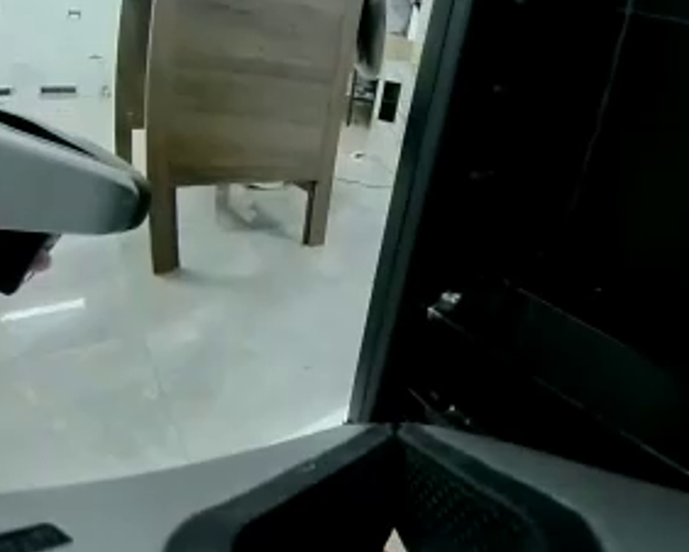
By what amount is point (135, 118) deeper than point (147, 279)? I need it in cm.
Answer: 46.9
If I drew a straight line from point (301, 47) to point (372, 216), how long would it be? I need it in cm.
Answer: 69.9
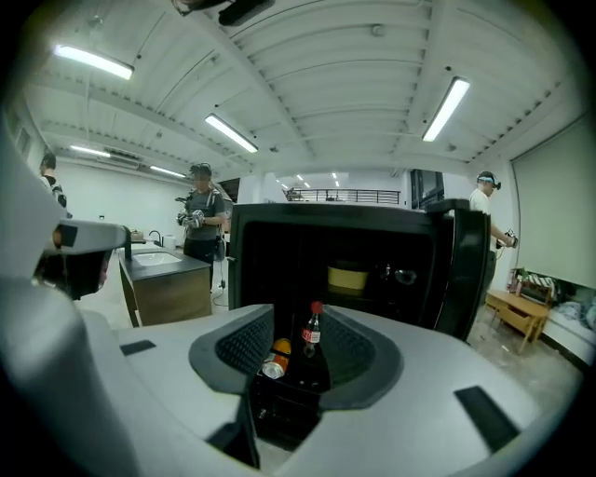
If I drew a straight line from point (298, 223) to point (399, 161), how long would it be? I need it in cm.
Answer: 377.0
